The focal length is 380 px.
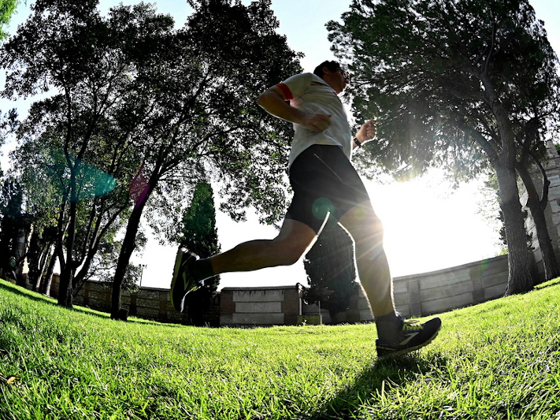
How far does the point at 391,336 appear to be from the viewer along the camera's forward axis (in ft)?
7.11

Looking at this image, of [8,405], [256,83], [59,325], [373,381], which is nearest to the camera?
[8,405]

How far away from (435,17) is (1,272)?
1149 inches

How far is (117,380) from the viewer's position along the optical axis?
1838mm

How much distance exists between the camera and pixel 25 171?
1684 centimetres

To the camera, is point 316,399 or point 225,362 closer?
point 316,399

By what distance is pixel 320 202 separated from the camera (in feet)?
7.60

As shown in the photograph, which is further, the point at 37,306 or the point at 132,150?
the point at 132,150

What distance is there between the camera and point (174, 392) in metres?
1.73

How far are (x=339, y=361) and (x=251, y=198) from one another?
12253 mm

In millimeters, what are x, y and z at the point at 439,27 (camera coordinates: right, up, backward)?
(5005, 5720, -11749)

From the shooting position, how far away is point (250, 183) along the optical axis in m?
14.0

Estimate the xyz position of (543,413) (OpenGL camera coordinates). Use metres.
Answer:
(0.77, -0.59, -1.09)

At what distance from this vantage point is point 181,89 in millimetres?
13142

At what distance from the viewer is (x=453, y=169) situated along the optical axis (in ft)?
49.0

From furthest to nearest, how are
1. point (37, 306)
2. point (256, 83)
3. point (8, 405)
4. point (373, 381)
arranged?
point (256, 83)
point (37, 306)
point (373, 381)
point (8, 405)

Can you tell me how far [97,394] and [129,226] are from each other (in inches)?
465

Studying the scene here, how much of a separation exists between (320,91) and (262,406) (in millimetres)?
2067

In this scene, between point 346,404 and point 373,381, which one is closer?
point 346,404

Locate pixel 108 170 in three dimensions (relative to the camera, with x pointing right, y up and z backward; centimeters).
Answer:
(-712, 163, -1573)

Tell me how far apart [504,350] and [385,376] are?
2.00 feet

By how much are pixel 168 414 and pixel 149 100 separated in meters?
13.7

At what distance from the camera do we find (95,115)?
1408 centimetres
